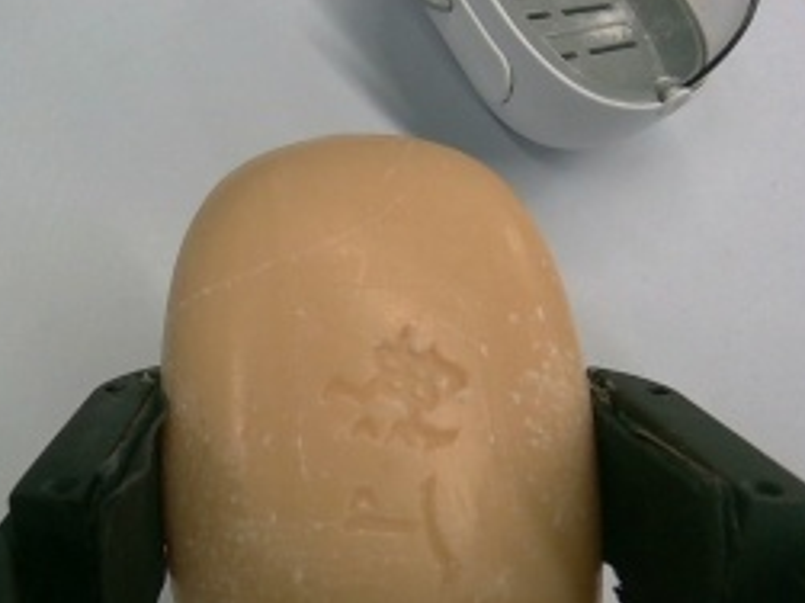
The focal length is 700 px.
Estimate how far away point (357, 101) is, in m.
0.244
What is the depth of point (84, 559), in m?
0.069
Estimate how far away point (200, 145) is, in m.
0.232
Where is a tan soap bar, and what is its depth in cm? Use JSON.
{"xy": [383, 511], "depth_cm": 7.6}
